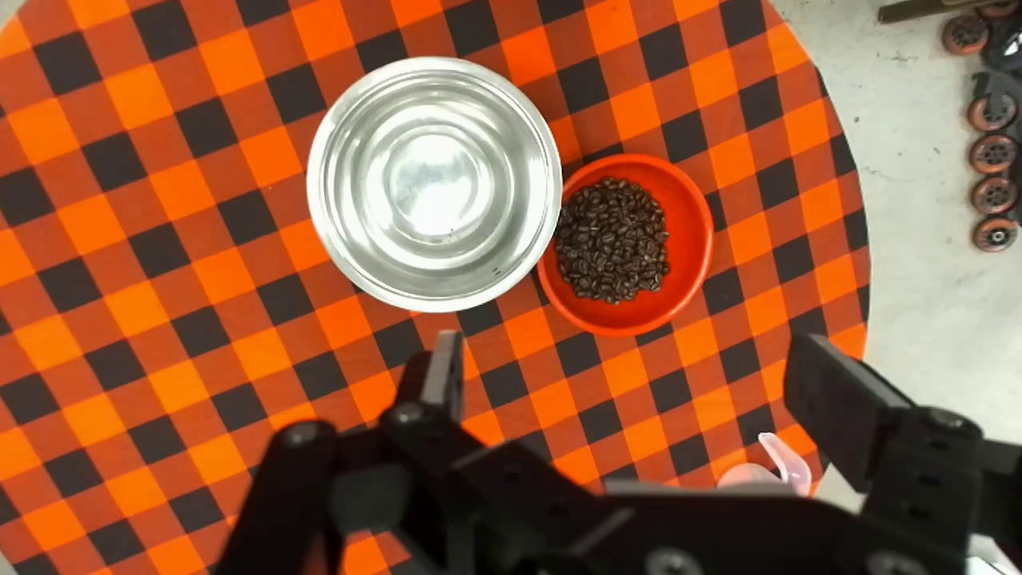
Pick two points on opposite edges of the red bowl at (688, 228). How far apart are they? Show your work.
Physical size ≈ 16.5 cm
Edge pixels: (601, 334), (659, 158)
Size in the image = √((659 - 601)² + (334 - 158)²) = 185 px
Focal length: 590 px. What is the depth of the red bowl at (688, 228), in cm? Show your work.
Distance from the camera = focal length × physical size / size in the image = 590 × 16.5 / 185 = 52.6 cm
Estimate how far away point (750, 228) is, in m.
0.581
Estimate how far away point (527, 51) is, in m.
0.517
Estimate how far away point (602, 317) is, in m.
0.554
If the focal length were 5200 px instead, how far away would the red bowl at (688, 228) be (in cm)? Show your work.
Distance from the camera = focal length × physical size / size in the image = 5200 × 16.5 / 185 = 463.8 cm
